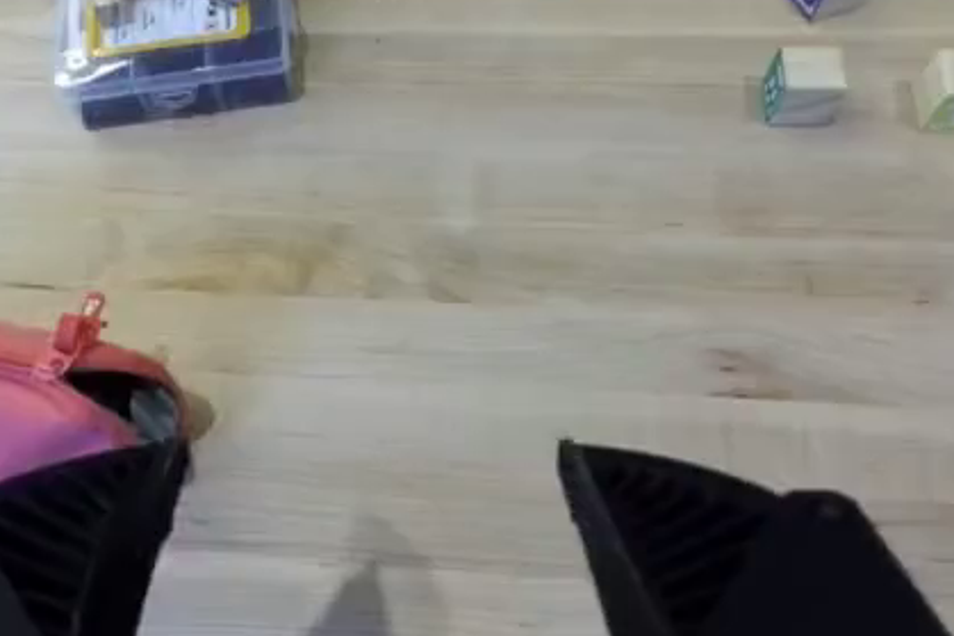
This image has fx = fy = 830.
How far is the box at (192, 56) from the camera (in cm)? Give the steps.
Actual size ≈ 13.4 cm
Edge pixels: (60, 56), (294, 56)
Size in the image = 294 − 60 = 234 px
Depth = focal length × actual size ÷ size in the image = 830 × 13.4 ÷ 234 = 47.5 cm
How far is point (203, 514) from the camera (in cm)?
39.8
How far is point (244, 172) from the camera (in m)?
0.48
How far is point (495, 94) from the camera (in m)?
0.48
